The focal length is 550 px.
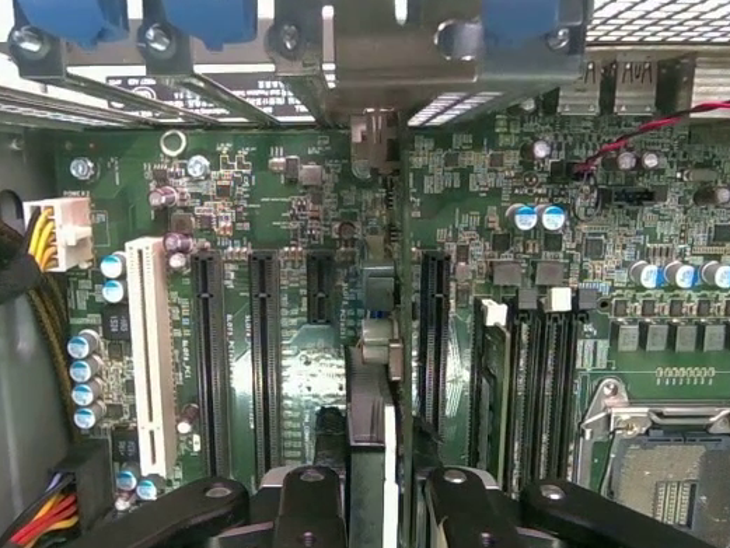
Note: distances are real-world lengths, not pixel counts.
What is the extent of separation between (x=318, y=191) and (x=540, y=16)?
0.419ft

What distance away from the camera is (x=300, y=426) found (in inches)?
8.29

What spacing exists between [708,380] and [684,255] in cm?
4.9

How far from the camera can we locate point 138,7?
7.9 centimetres

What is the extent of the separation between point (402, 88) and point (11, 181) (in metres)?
0.15

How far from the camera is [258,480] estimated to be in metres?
0.21

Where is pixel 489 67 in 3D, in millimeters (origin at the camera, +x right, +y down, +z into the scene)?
(19, -32, 84)

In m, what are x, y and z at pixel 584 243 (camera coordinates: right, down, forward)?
(0.079, -0.011, 0.200)

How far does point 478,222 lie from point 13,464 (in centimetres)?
17.9

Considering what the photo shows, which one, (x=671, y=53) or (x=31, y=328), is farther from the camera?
(x=31, y=328)

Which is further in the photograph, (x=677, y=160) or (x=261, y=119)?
(x=677, y=160)

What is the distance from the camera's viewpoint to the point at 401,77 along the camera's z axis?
84 millimetres

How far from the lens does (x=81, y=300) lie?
200 mm

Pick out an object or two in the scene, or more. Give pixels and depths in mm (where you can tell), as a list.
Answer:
- silver processor socket (677,466): 214 mm
- green motherboard (250,185): 194 mm
- gpu (370,430)

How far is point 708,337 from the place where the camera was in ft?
0.66

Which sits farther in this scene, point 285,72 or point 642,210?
point 642,210

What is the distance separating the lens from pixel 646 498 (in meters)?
0.22

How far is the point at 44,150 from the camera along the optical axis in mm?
189
